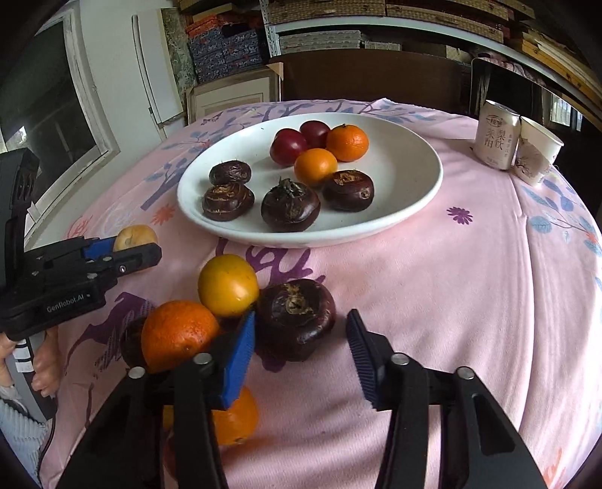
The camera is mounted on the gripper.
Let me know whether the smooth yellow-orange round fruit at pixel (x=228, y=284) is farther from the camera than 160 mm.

no

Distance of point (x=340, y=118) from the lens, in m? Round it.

I'd estimate 0.27 m.

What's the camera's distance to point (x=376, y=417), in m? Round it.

Roughly 0.09 m.

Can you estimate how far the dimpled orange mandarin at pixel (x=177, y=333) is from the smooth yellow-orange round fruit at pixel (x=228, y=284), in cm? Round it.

Around 4 cm.

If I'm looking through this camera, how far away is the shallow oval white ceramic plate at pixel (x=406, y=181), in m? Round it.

The shallow oval white ceramic plate at pixel (x=406, y=181) sits about 0.19 m away.

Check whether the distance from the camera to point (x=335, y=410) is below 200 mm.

yes

